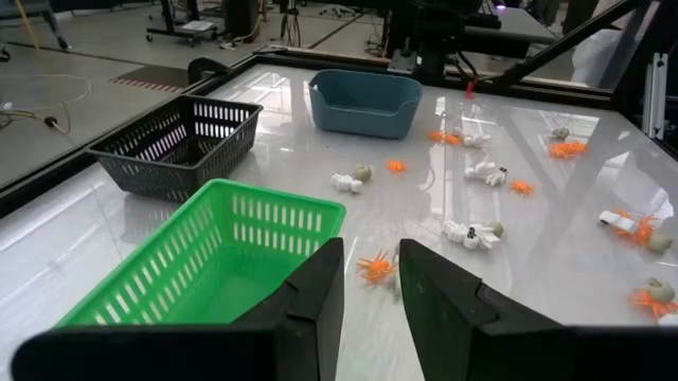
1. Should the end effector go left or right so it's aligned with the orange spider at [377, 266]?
right
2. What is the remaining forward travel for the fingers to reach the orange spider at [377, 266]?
5.8 in
